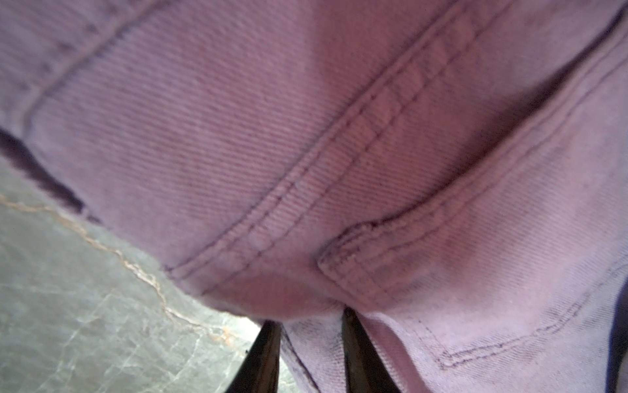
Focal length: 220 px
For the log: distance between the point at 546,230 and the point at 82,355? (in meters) 0.195 meters.
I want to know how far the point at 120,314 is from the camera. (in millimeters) 87 millimeters.
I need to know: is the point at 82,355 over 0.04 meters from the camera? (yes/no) Yes.
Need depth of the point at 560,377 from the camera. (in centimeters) 13.5 centimeters.
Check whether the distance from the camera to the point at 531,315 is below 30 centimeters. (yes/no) Yes.
